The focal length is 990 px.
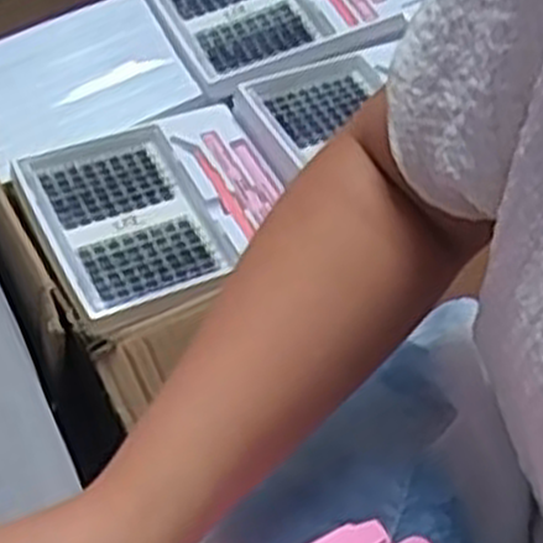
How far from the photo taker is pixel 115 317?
0.649 metres

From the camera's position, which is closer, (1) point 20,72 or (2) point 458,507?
(2) point 458,507

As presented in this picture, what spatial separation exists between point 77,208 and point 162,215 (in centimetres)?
6.1

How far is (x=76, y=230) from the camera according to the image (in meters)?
0.699

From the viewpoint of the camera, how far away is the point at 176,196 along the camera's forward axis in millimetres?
729

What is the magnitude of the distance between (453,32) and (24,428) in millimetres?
294

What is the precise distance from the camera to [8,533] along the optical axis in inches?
13.78

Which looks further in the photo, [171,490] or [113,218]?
[113,218]

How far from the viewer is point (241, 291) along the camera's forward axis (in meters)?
0.398

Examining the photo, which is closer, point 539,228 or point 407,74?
point 539,228

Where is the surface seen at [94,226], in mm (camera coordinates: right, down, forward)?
(-125, -32, 703)

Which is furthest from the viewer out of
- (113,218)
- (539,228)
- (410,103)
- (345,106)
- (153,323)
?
(345,106)

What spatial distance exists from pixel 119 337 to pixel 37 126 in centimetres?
21.0

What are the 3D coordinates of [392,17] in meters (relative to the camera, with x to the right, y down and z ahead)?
(0.098, -0.206, 0.811)

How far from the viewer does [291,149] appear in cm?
75.4

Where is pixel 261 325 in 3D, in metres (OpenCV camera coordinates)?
(-0.004, 0.022, 0.392)

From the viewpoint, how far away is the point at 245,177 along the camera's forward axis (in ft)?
2.409

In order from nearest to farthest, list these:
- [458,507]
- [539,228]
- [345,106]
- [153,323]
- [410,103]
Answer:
[539,228] < [410,103] < [458,507] < [153,323] < [345,106]

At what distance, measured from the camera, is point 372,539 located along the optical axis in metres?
0.411

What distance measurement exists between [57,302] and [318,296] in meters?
0.296

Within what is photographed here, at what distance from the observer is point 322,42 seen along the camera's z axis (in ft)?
2.609

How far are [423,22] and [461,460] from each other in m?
0.221

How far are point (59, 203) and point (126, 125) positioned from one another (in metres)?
0.094
